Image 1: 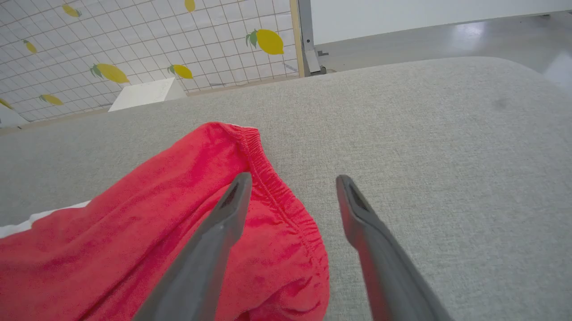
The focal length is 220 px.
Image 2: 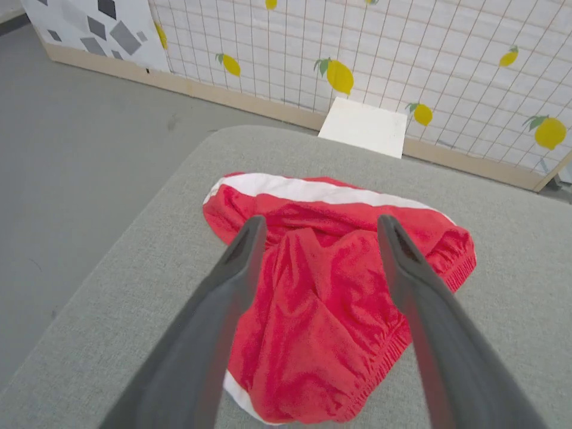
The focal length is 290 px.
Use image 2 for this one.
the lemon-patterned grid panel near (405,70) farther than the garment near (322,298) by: 0.516 metres
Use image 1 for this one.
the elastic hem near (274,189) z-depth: 0.178 metres
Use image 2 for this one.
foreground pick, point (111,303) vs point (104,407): Point (104,407)
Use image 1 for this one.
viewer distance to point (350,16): 0.830 metres
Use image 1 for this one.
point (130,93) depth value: 0.809 metres
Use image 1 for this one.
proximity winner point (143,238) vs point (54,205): Point (143,238)
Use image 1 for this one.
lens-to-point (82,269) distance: 0.158 metres
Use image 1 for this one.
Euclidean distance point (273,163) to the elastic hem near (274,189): 0.045 metres
